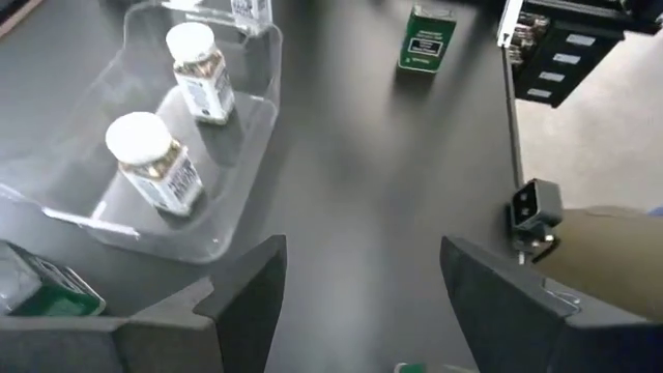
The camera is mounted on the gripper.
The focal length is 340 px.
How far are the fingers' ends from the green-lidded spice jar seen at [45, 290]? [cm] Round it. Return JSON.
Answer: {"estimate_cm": 26}
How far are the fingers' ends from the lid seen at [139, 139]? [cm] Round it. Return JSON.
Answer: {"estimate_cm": 24}
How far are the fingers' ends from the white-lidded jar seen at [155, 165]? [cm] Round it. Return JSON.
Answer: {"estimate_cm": 23}
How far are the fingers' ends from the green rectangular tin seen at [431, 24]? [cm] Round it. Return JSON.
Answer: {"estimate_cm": 41}
